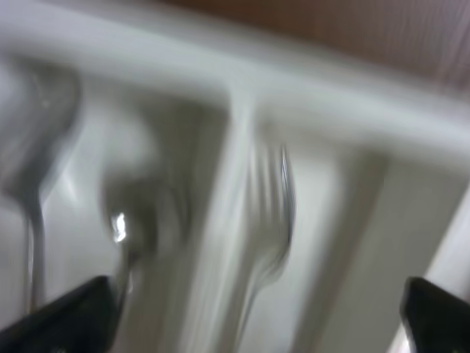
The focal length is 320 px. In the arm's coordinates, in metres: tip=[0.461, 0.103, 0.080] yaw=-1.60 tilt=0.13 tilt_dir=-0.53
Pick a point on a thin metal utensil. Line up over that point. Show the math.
Thin metal utensil: pixel (272, 192)
Where the gripper would land: (247, 191)
Offset right in the image ≈ 0.014 m
Offset up in the image ≈ -0.002 m
Image right, in the arm's axes = (cos(yaw), sin(yaw)) = (cos(-1.60), sin(-1.60)) = (-0.029, -1.000)
Image up, in the arm's axes = (-sin(yaw), cos(yaw)) = (1.000, -0.029)
Move = offset right × image right + offset up × image up = 0.014 × (-0.029, -1.000) + (-0.002) × (1.000, -0.029) = (-0.002, -0.014) m
Goal = tip + move = (0.461, 0.103) + (-0.002, -0.014) = (0.459, 0.089) m
Distance to move = √((-0.002)² + (-0.014)²) = 0.014 m
Lined up before moving (within 0.02 m)? 0.014 < 0.02, so yes
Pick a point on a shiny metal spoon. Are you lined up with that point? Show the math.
Shiny metal spoon: pixel (26, 137)
Where the gripper would land: (247, 191)
Offset right in the image ≈ -0.105 m
Offset up in the image ≈ 0.033 m
Image right, in the arm's axes = (cos(yaw), sin(yaw)) = (cos(-1.60), sin(-1.60)) = (-0.029, -1.000)
Image up, in the arm's axes = (-sin(yaw), cos(yaw)) = (1.000, -0.029)
Move = offset right × image right + offset up × image up = -0.105 × (-0.029, -1.000) + 0.033 × (1.000, -0.029) = (0.036, 0.104) m
Goal = tip + move = (0.461, 0.103) + (0.036, 0.104) = (0.497, 0.207) m
Distance to move = √(0.036² + 0.104²) = 0.110 m
Lined up (within 0.02 m)? 0.110 ≥ 0.02, so no
